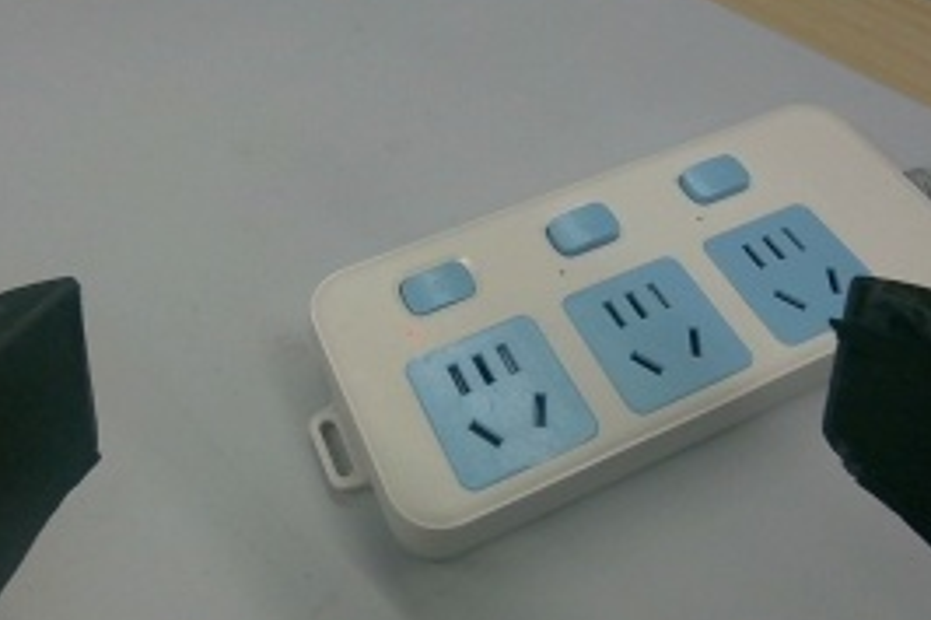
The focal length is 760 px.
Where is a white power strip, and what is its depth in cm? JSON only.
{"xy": [554, 341], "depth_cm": 18.0}
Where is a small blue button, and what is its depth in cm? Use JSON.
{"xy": [586, 229], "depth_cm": 19.5}
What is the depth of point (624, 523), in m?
0.183
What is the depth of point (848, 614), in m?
0.170
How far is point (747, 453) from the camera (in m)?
0.192
